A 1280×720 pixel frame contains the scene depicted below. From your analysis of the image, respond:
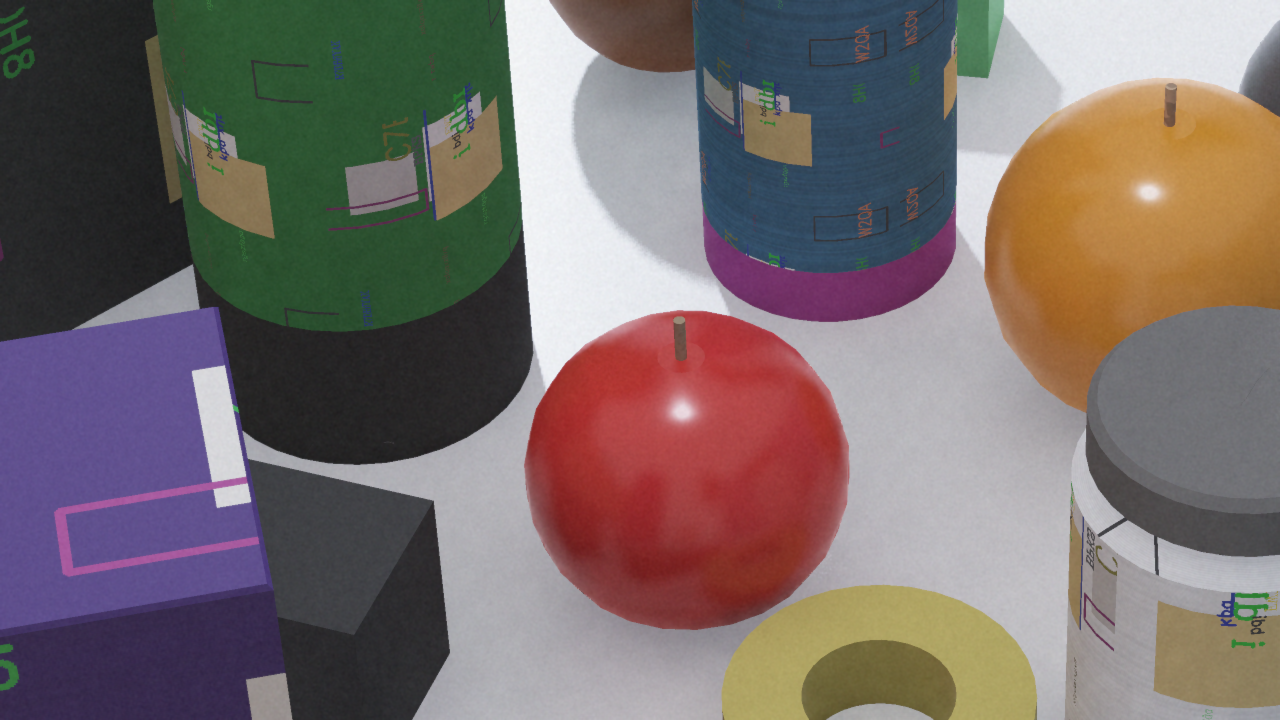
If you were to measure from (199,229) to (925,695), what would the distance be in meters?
0.19

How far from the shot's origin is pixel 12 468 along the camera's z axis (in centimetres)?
65.4

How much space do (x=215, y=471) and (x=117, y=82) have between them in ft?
1.09

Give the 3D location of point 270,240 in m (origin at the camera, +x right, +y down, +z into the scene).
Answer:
(-0.081, -0.026, 0.919)

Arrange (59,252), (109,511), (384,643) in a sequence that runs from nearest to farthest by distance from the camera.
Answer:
(109,511)
(384,643)
(59,252)

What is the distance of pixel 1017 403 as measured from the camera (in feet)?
3.16

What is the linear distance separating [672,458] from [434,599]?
0.06 meters

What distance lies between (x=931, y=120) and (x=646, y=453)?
135 millimetres

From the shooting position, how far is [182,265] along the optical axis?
1.01 m

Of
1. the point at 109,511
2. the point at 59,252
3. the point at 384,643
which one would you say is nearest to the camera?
the point at 109,511

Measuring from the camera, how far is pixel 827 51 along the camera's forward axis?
93.6 centimetres

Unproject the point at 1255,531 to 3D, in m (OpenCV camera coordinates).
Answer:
(0.115, 0.032, 0.789)

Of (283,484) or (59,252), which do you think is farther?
(59,252)

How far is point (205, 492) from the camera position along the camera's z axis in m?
0.65

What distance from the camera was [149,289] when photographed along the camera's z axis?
1.01 m

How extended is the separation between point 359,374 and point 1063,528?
0.525 ft

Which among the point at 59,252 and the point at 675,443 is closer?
the point at 675,443

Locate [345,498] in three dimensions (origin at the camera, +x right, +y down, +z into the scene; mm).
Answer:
(-62, 29, 883)

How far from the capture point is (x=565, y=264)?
100.9cm

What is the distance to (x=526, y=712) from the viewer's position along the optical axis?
0.90 meters

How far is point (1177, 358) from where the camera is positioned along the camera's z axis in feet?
2.68

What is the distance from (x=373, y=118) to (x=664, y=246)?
13.5 cm
